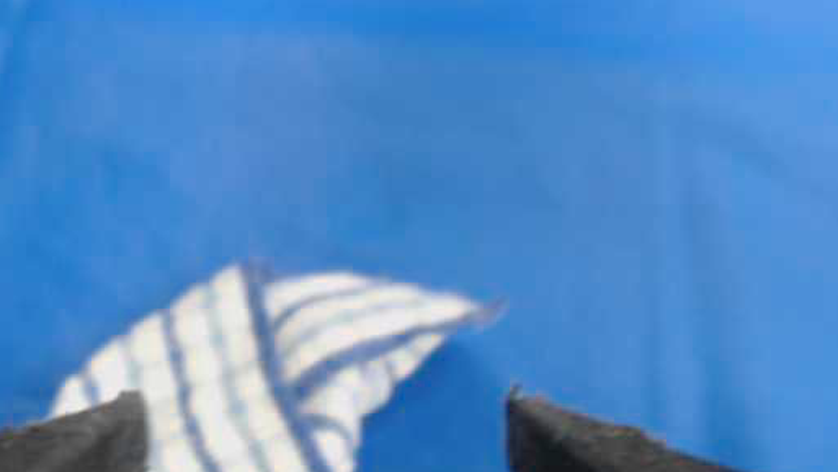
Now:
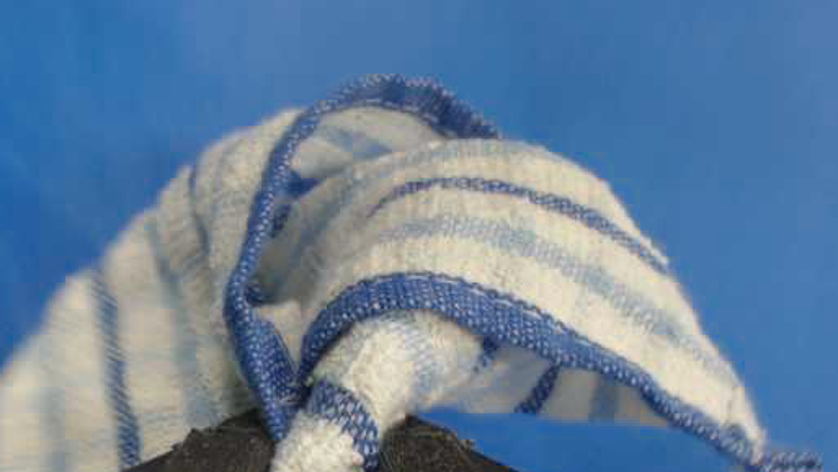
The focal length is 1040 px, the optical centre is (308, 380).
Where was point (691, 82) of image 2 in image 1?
[498, 280]
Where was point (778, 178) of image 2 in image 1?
[554, 334]
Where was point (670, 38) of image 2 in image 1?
[484, 256]
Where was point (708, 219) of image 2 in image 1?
[512, 359]
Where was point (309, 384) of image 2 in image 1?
moved
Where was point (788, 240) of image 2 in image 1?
[563, 370]
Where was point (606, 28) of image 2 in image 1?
[445, 251]
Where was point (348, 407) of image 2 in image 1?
moved
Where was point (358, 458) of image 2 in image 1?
moved
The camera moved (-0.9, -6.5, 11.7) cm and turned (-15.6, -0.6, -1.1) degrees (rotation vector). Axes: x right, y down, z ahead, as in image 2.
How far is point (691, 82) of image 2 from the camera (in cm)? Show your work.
In image 1: (498, 280)
Lens distortion: small
Without the rotation = (498, 280) rotated by (15.6, 0.6, 1.1) degrees = (527, -17)
Disparity in x = 527 - 691 = -164 px
Pixels from centre = 527 - 308 = 219 px
Depth = (focal length * move right - pixels from centre * move ahead) / disparity = (1040 * (-0.9) - 219 * 11.7) / (-164) = (-936 - 2562.3) / (-164) = -3498.3 / (-164) = 21.3 cm
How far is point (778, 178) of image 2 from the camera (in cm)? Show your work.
In image 1: (554, 334)
Lens distortion: small
Without the rotation = (554, 334) rotated by (15.6, 0.6, 1.1) degrees = (582, 44)
Disparity in x = 582 - 778 = -196 px
Pixels from centre = 582 - 308 = 274 px
Depth = (focal length * move right - pixels from centre * move ahead) / disparity = (1040 * (-0.9) - 274 * 11.7) / (-196) = (-936 - 3205.8) / (-196) = -4141.8 / (-196) = 21.1 cm
